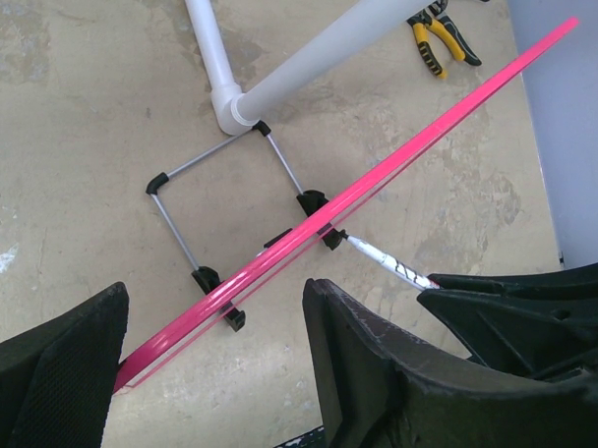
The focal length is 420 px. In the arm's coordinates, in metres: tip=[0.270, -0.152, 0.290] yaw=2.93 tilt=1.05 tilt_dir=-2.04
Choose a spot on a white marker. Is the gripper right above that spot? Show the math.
White marker: at (394, 261)
Spot straight below the gripper: (117, 281)
Gap right in the picture ≈ 0.165 m
Gap up in the picture ≈ 0.015 m
Picture right, in the arm's axes = (cos(yaw), sin(yaw)) = (cos(2.93), sin(2.93)) = (-0.978, 0.210)
Picture up, in the arm's axes = (-sin(yaw), cos(yaw)) = (-0.210, -0.978)
Move = gap right × picture right + gap up × picture up = 0.165 × (-0.978, 0.210) + 0.015 × (-0.210, -0.978) = (-0.165, 0.020) m
Target = tip + move = (0.270, -0.152) + (-0.165, 0.020) = (0.105, -0.132) m
Length of the move = √((-0.165)² + 0.020²) = 0.166 m
Lined up (within 0.02 m)? 0.166 ≥ 0.02, so no
